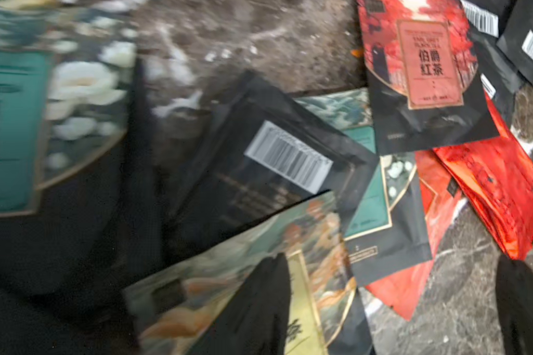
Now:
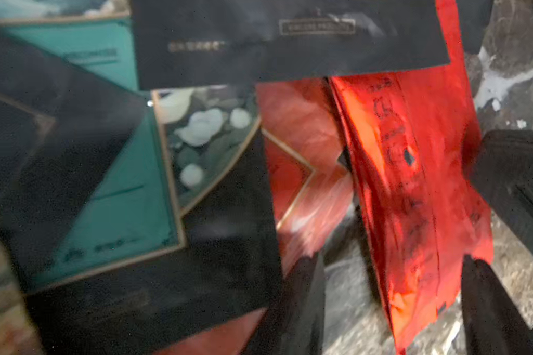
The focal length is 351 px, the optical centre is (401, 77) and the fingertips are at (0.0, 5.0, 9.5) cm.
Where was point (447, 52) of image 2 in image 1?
[498, 129]
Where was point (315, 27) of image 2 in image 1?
[437, 124]
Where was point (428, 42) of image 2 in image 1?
[486, 126]
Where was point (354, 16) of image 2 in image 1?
[453, 117]
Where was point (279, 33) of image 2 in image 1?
[424, 128]
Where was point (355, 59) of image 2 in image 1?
[455, 137]
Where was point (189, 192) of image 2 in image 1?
[392, 199]
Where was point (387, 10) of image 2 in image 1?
[466, 112]
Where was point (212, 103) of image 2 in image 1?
[399, 159]
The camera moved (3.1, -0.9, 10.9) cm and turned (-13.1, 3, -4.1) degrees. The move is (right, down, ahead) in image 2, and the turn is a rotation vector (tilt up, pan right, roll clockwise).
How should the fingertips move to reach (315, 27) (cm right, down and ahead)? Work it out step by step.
In image 1: (437, 124)
Lens distortion: small
Corrected for the turn = (437, 124) rotated by (13.1, -3, 4.1) degrees = (418, 45)
Parallax in x = 418 - 315 = 103 px
Pixels from centre = 418 - 401 = 17 px
Depth = (focal length × move right - pixels from centre × move ahead) / parallax = (351 × 3.1 - 17 × 10.9) / 103 = (1088.1 - 185.3) / 103 = 902.8 / 103 = 8.8 cm
Right of the camera = (x - centre x) × depth / focal length = (315 - 401) × 8.8 / 351 = -2.2 cm
Down from the camera = (y - centre y) × depth / focal length = (27 - 77) × 8.8 / 351 = -1.3 cm
Offset = (right, down, depth) - fingertips = (-2.2, -1.3, 8.8) - (0.0, 5.0, 9.5) = (-2.2, -6.3, -0.7) cm
Between the fingers? no
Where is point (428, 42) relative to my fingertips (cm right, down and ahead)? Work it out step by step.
In image 1: (486, 126)
Lens distortion: small
Corrected for the turn = (486, 126) rotated by (13.1, -3, 4.1) degrees = (465, 51)
Parallax in x = 465 - 428 = 37 px
Pixels from centre = 465 - 401 = 64 px
Depth = (focal length × move right - pixels from centre × move ahead) / parallax = (351 × 3.1 - 64 × 10.9) / 37 = (1088.1 - 697.6) / 37 = 390.5 / 37 = 10.6 cm
Right of the camera = (x - centre x) × depth / focal length = (428 - 401) × 10.6 / 351 = 0.8 cm
Down from the camera = (y - centre y) × depth / focal length = (42 - 77) × 10.6 / 351 = -1.1 cm
Offset = (right, down, depth) - fingertips = (0.8, -1.1, 10.6) - (0.0, 5.0, 9.5) = (0.8, -6.1, 1.1) cm
Between the fingers? no
